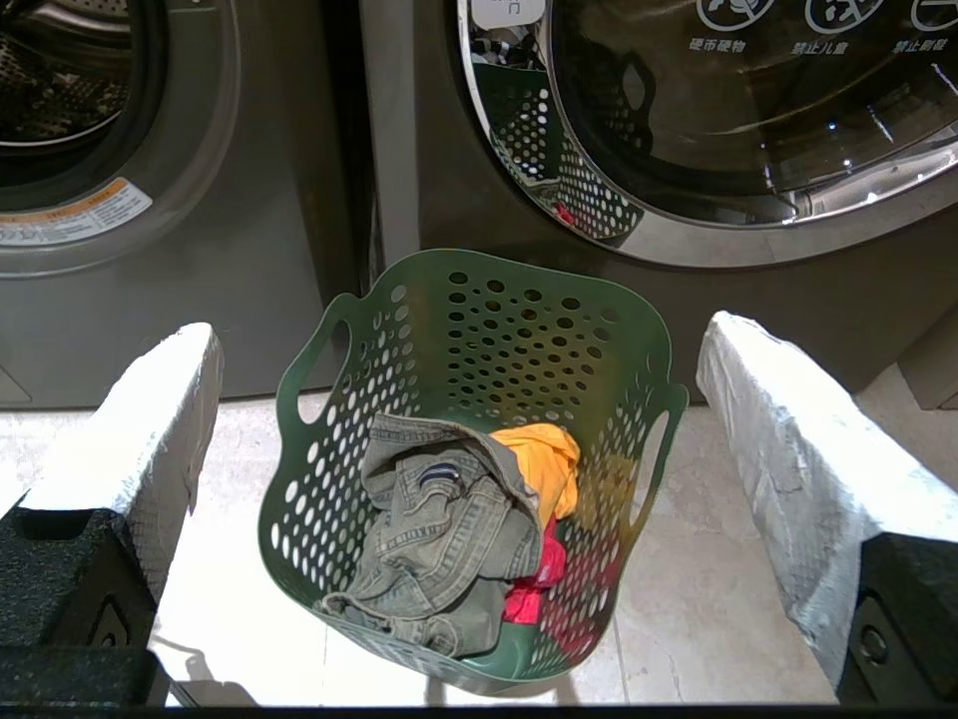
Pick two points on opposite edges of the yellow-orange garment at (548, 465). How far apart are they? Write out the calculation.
Real size ≈ 11.9 cm
Opposite edges: (527, 426), (572, 510)
Size in the image = sqrt((572 - 527)^2 + (510 - 426)^2) = 95 px
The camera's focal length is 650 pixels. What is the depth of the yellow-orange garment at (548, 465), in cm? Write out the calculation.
Distance from the camera = focal length * real size / size in the image = 650 * 11.9 / 95 = 81.4 cm
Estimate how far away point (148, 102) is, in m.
0.58
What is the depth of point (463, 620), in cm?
66.8
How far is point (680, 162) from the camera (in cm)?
58.2
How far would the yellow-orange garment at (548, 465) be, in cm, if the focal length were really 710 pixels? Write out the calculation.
Distance from the camera = focal length * real size / size in the image = 710 * 11.9 / 95 = 88.9 cm
